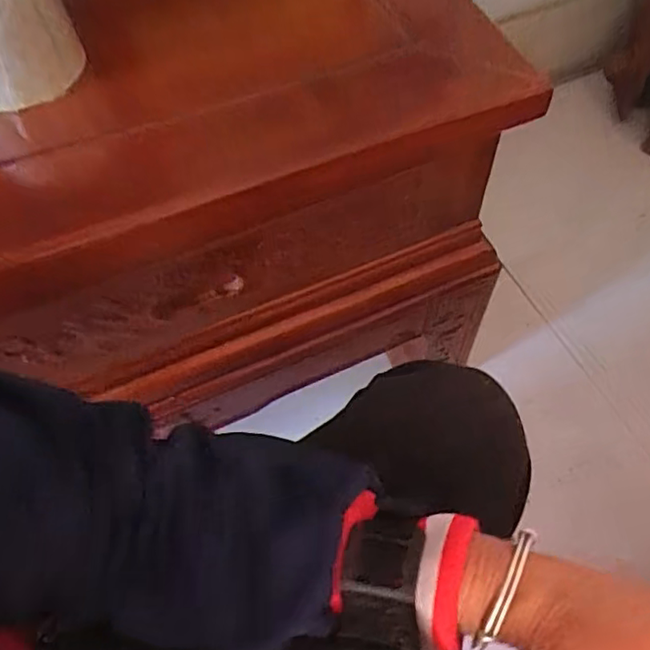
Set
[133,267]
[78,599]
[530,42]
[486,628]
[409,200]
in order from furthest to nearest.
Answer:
[530,42] → [409,200] → [133,267] → [78,599] → [486,628]

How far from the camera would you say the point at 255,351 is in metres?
0.55

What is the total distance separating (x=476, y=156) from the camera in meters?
0.46

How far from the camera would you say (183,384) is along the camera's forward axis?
547 millimetres

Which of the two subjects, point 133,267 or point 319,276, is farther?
point 319,276

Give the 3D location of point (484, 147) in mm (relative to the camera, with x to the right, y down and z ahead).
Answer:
(127, -139, 454)

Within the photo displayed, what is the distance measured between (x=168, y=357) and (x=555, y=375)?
53.5cm

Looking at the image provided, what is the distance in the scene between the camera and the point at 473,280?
601 mm

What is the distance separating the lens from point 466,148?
44.6cm

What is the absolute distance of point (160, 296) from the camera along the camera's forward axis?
45.5cm

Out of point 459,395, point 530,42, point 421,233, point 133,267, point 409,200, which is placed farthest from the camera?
point 530,42

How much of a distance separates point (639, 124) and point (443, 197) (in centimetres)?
72.5

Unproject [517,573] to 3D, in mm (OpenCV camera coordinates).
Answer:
(84, 108, 239)

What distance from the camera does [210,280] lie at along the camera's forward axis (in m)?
0.47

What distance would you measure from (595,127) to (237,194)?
2.825ft

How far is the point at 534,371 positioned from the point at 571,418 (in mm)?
85

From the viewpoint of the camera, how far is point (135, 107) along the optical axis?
411 millimetres

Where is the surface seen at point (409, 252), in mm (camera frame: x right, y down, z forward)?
(81, -67, 543)

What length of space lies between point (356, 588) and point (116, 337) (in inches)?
11.56

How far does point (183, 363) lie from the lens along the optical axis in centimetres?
53.2

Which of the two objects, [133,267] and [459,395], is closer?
[459,395]

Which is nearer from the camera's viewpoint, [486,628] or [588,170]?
[486,628]

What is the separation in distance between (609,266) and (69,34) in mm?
1110
